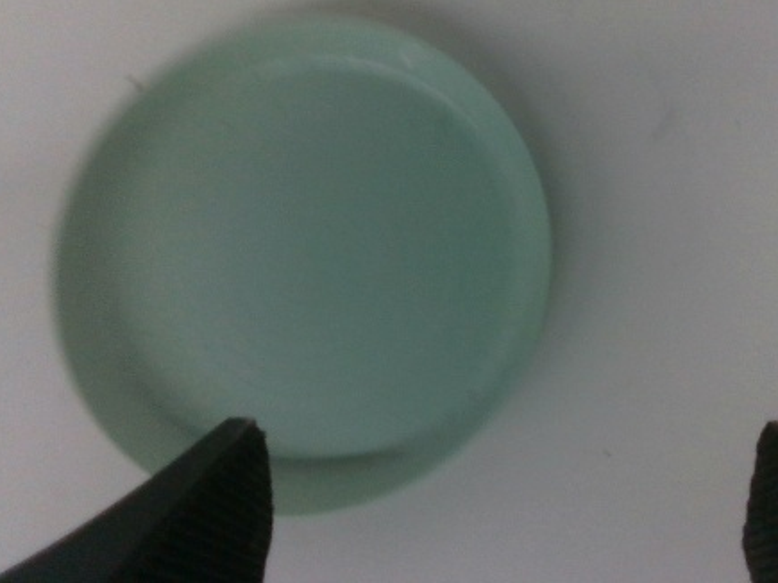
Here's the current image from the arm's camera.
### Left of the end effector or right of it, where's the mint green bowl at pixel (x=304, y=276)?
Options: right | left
left

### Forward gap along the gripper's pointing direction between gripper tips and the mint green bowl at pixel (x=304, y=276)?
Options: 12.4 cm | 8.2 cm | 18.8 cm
18.8 cm

